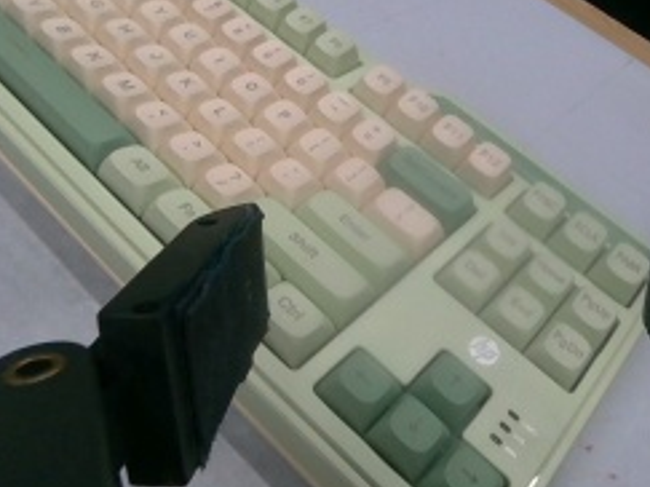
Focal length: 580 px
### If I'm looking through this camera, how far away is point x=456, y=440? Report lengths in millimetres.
Around 160 millimetres.

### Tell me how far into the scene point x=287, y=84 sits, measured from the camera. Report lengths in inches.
It's about 9.2 inches away.

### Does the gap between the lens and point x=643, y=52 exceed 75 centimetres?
no

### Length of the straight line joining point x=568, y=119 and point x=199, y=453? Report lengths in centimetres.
Somewhere around 31.0 centimetres.

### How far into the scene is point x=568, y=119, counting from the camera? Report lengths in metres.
Around 0.324 metres.

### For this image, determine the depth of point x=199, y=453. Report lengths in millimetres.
77 millimetres from the camera.

